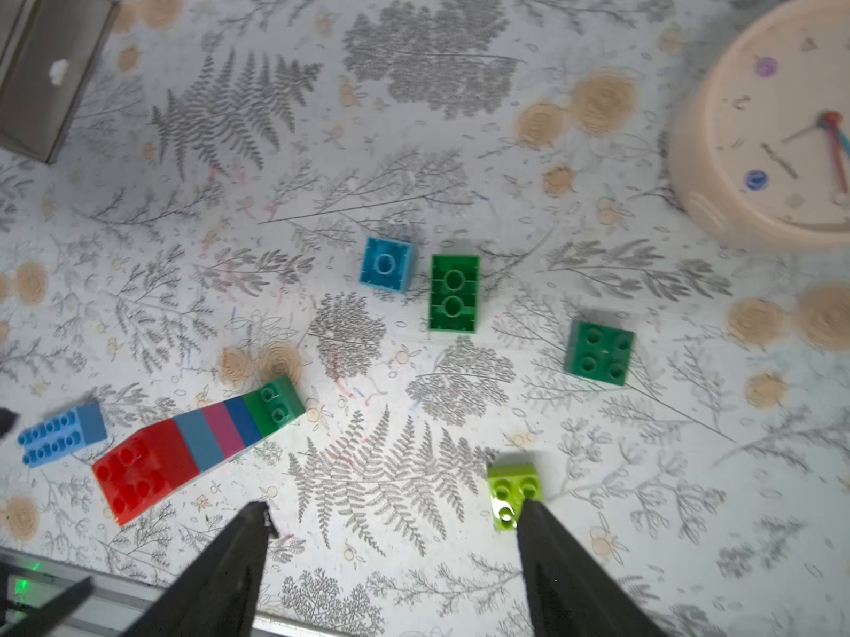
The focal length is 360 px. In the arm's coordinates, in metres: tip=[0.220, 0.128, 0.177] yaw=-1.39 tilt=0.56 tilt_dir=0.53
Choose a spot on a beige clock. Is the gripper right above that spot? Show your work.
Beige clock: at (790, 133)
Going straight down, the gripper lands at: (441, 406)
Error right in the picture: about 0.190 m
Error up in the picture: about 0.151 m
Picture right, in the arm's axes = (cos(yaw), sin(yaw)) = (cos(-1.39), sin(-1.39)) = (0.180, -0.984)
Picture up, in the arm's axes = (-sin(yaw), cos(yaw)) = (0.984, 0.180)
Move = error right * picture right + error up * picture up = 0.190 * (0.180, -0.984) + 0.151 * (0.984, 0.180) = (0.183, -0.160) m
New position = tip + move = (0.220, 0.128) + (0.183, -0.160) = (0.403, -0.032) m
Length of the move = sqrt(0.183^2 + (-0.160)^2) = 0.243 m
Lined up (within 0.02 m)? 0.243 >= 0.02, so no
